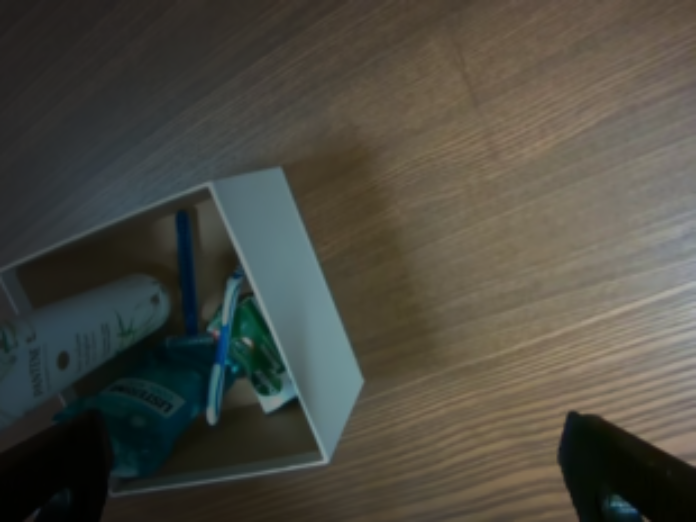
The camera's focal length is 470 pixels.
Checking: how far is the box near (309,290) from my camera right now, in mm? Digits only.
337

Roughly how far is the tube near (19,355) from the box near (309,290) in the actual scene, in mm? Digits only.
178

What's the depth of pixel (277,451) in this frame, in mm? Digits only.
324

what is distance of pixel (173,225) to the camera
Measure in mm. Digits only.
390

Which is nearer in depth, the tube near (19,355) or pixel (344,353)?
tube near (19,355)

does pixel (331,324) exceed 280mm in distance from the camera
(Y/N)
Y

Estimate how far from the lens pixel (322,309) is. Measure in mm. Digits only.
350

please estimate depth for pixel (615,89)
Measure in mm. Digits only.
289

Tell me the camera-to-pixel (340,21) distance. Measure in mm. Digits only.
318

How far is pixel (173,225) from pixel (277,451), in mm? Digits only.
199

